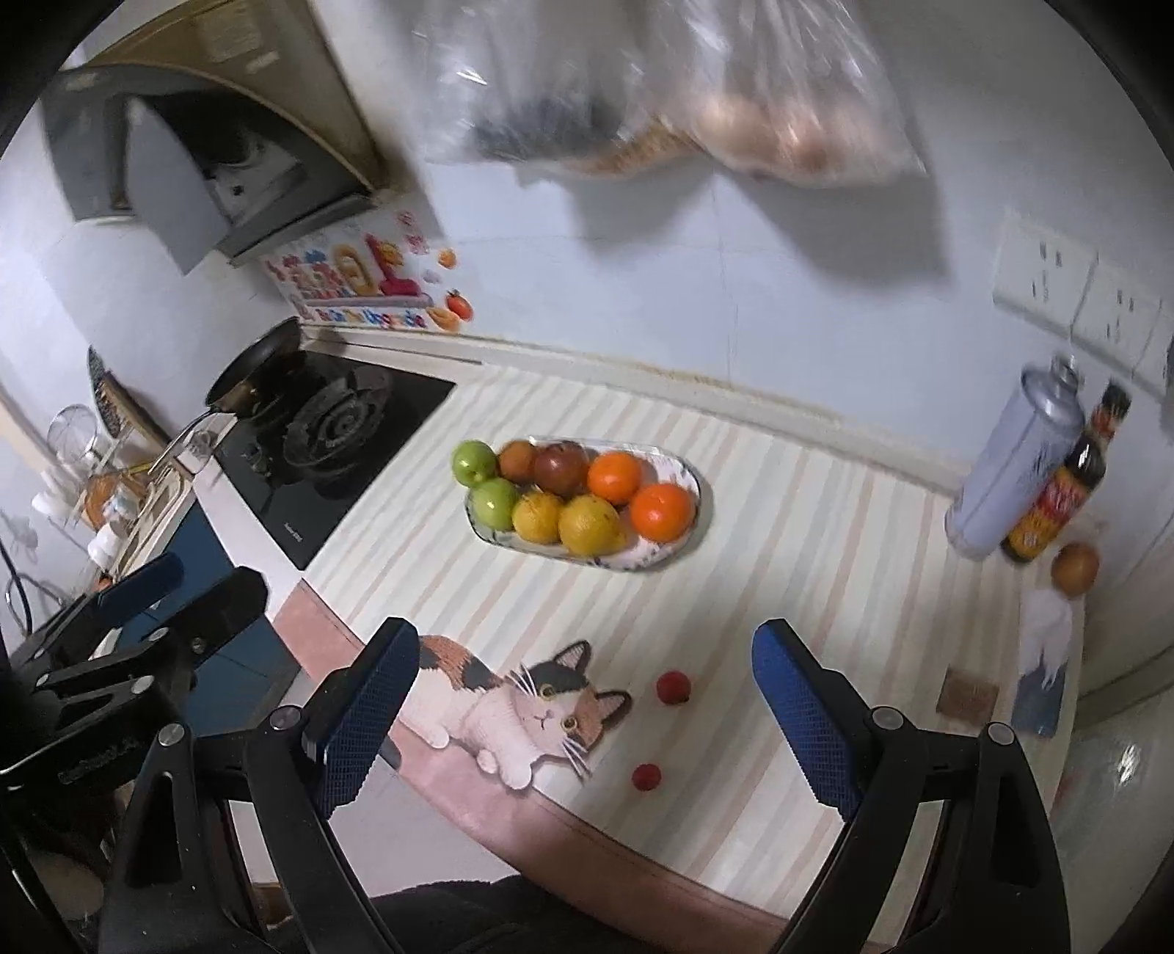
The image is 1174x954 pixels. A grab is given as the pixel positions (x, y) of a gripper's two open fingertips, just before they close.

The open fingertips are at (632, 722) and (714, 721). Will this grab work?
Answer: No

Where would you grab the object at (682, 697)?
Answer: [[646, 692], [701, 688]]

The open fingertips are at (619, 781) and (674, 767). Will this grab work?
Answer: Yes

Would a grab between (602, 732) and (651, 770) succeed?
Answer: No

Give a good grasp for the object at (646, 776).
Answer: [[647, 753], [648, 802]]

